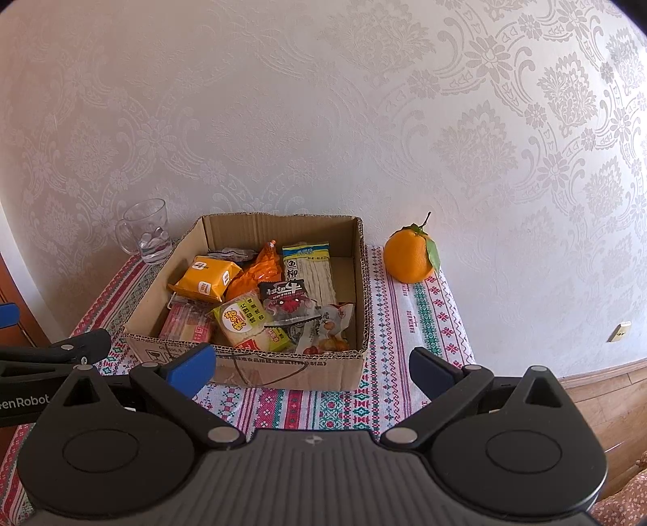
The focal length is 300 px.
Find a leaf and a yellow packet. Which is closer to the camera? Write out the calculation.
Leaf: pixel (432, 251), depth ~ 40.6 cm
Yellow packet: pixel (205, 282), depth ~ 34.1 cm
Compare the depths: 34.1 < 40.6
Closer: yellow packet
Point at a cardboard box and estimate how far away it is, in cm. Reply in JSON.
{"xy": [331, 371], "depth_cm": 26.2}
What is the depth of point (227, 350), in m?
0.25
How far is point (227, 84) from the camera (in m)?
0.36
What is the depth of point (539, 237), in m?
0.47
